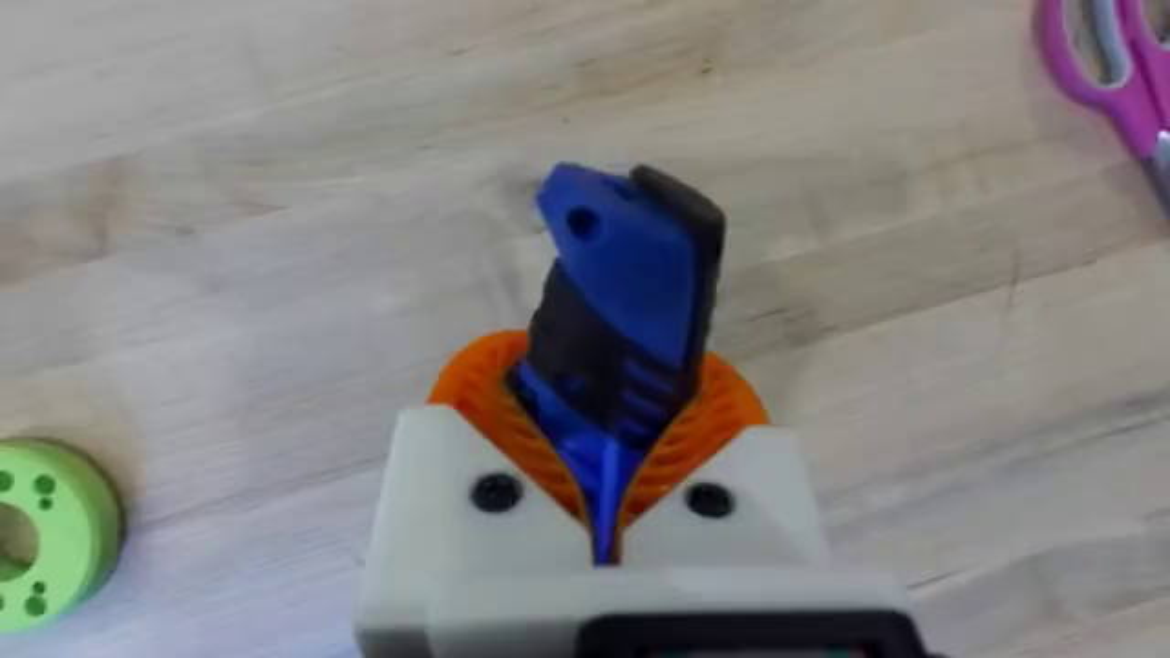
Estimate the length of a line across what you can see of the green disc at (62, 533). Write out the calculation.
True size: about 7.8 cm
Endpoints: (62, 443), (62, 613)
Size in pixels = 613 - 443 = 170 px
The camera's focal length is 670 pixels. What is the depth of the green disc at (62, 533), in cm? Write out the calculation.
Depth = focal length * true size / size in pixels = 670 * 7.8 / 170 = 30.7 cm
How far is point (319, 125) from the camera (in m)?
0.336
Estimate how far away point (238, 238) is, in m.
0.334
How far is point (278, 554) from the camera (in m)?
0.334
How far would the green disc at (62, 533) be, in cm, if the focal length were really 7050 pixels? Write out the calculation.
Depth = focal length * true size / size in pixels = 7050 * 7.8 / 170 = 323.5 cm
